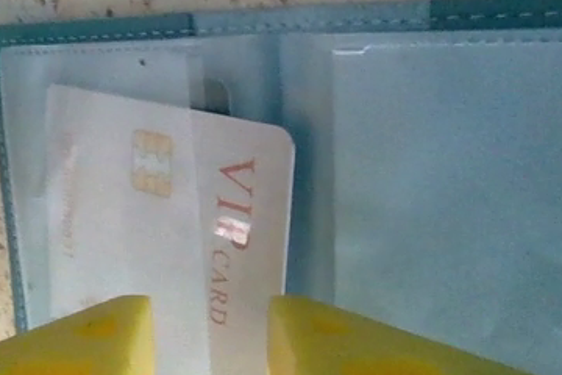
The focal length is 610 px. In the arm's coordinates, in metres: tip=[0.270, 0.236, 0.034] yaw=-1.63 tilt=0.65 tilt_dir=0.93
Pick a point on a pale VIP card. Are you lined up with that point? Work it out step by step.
Pale VIP card: pixel (167, 219)
Going straight down, the gripper lands at: (252, 292)
Offset right in the image ≈ -0.019 m
Offset up in the image ≈ 0.010 m
Image right, in the arm's axes = (cos(yaw), sin(yaw)) = (cos(-1.63), sin(-1.63)) = (-0.059, -0.998)
Image up, in the arm's axes = (-sin(yaw), cos(yaw)) = (0.998, -0.059)
Move = offset right × image right + offset up × image up = -0.019 × (-0.059, -0.998) + 0.010 × (0.998, -0.059) = (0.011, 0.018) m
Target = tip + move = (0.270, 0.236) + (0.011, 0.018) = (0.281, 0.254) m
Length of the move = √(0.011² + 0.018²) = 0.021 m
Lined up (within 0.02 m)? 0.021 ≥ 0.02, so no
